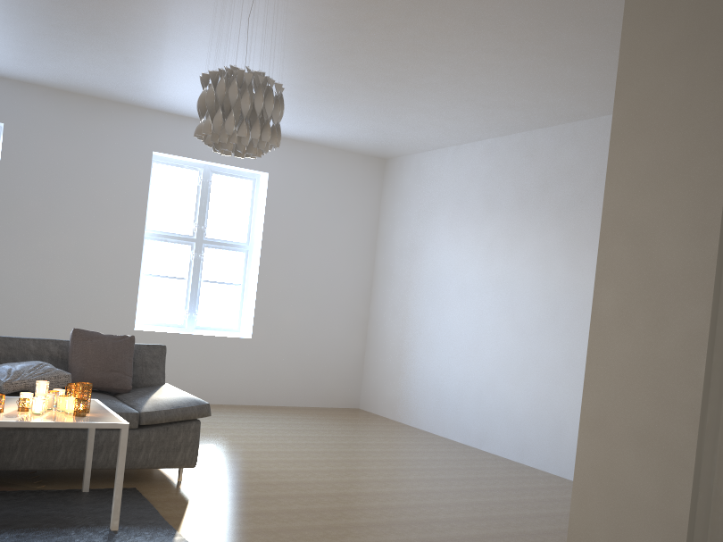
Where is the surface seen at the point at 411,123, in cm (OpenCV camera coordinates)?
(44, -129, 703)

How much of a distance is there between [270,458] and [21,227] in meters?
3.25

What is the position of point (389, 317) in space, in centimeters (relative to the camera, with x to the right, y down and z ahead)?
(30, 50, 844)

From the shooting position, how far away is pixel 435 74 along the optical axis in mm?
5518

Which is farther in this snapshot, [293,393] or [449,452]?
[293,393]

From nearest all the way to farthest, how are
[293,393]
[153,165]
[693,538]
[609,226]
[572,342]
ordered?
[693,538] → [609,226] → [572,342] → [153,165] → [293,393]

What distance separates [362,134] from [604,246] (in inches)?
275

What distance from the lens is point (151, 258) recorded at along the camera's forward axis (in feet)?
25.7

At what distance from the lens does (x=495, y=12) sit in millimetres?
4303

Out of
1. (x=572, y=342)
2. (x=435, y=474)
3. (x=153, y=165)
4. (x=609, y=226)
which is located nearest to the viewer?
(x=609, y=226)

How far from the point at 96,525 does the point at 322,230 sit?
204 inches

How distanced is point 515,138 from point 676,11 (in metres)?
6.35

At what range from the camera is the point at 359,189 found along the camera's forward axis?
28.6 ft

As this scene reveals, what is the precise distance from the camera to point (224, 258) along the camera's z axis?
8229 millimetres

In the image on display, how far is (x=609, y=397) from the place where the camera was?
0.81m

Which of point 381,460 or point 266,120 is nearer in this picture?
point 266,120

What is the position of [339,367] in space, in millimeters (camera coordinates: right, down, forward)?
(-240, 1058, 8635)

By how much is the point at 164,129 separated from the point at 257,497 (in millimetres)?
4328

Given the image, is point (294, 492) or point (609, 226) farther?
point (294, 492)

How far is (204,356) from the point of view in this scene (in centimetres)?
787

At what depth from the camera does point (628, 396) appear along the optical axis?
79 cm

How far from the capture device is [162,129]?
763cm

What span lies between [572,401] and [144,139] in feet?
15.0
